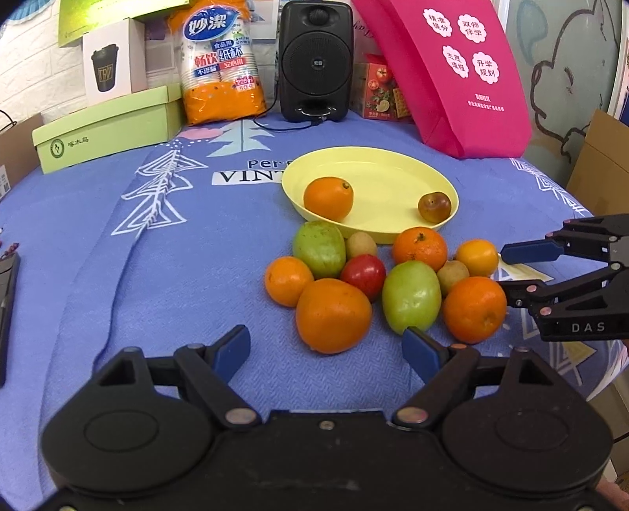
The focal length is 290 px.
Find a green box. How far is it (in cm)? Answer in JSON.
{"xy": [106, 128], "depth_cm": 34.0}
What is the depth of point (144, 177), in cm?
30.7
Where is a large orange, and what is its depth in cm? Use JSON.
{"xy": [332, 315], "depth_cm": 15.1}
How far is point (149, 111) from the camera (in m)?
0.35
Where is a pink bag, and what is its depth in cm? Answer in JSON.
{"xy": [452, 75], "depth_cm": 40.2}
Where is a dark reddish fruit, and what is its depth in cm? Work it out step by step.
Location: (433, 205)
Opposite edges: (429, 193), (441, 222)
Apparent size = sqrt((441 - 429)^2 + (222 - 193)^2) = 31 px
Physical size: about 2.9 cm
Depth = focal length * physical size / apparent size = 290 * 2.9 / 31 = 27.1 cm
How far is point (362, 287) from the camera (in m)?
0.18
